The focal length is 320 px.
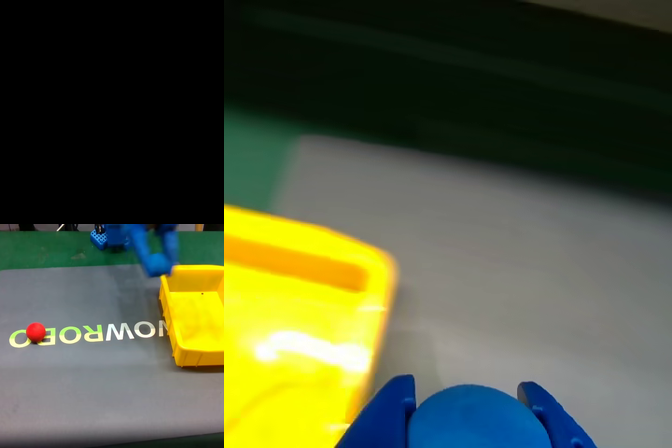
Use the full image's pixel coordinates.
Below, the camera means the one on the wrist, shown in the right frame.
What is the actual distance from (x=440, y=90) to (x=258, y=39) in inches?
6.69

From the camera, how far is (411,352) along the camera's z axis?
187 millimetres

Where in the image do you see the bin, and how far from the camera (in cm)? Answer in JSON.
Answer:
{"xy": [243, 327], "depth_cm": 16.9}

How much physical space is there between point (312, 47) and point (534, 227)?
24.5 cm

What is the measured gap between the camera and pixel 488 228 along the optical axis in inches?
9.03

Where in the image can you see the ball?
(473,420)

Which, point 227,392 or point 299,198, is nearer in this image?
point 227,392

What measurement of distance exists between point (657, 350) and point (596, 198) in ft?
0.353

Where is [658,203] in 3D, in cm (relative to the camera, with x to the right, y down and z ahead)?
(15.7, -1.5, 25.9)

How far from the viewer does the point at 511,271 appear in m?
0.218

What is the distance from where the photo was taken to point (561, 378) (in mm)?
194

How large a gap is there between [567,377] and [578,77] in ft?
0.838

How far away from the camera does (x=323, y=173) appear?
22.9cm

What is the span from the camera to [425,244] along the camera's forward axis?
0.217m

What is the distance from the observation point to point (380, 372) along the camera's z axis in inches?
7.06

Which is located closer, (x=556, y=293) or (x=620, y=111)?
(x=556, y=293)

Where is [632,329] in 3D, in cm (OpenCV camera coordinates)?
(11.4, 6.6, 21.3)

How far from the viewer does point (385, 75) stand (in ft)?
0.915
